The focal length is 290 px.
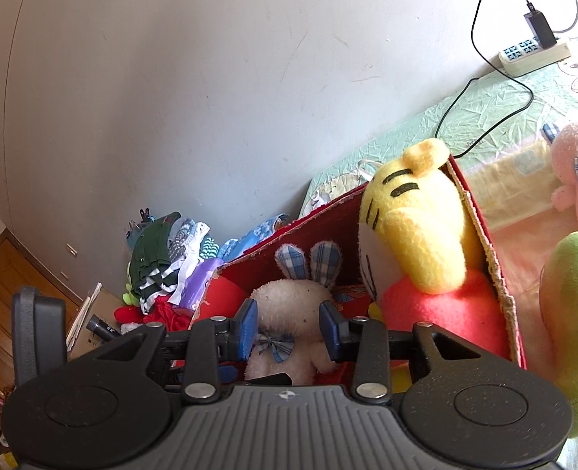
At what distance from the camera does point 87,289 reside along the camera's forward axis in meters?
1.764

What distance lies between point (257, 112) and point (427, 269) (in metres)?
0.621

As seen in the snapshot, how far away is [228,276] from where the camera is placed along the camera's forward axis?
1.166 feet

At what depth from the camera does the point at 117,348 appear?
68 millimetres

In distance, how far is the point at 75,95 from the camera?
27.16 inches

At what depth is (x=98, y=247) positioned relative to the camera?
1275mm

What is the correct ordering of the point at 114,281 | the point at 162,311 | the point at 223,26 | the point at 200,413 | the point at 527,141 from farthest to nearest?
the point at 114,281 > the point at 162,311 > the point at 223,26 > the point at 527,141 > the point at 200,413

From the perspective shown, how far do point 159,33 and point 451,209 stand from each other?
734 millimetres

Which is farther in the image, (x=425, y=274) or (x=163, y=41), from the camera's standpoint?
(x=163, y=41)

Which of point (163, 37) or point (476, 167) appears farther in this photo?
point (163, 37)

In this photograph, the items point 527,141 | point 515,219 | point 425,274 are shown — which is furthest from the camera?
point 527,141

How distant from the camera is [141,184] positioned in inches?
35.20

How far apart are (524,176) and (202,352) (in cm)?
36.0

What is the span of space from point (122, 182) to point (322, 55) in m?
0.789

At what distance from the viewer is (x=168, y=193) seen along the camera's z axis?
0.891 metres

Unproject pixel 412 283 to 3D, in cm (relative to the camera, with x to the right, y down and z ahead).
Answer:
(6.2, 2.4, 13.7)

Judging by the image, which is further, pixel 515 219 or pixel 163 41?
pixel 163 41

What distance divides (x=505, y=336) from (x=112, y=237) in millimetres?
1405

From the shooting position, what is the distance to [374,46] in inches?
18.91

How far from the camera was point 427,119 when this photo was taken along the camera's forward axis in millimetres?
505

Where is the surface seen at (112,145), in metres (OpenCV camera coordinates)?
(-0.580, -0.291, 0.807)

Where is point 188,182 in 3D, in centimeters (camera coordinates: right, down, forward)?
(-30.5, -16.0, 84.3)

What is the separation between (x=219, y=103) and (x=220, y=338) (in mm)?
672
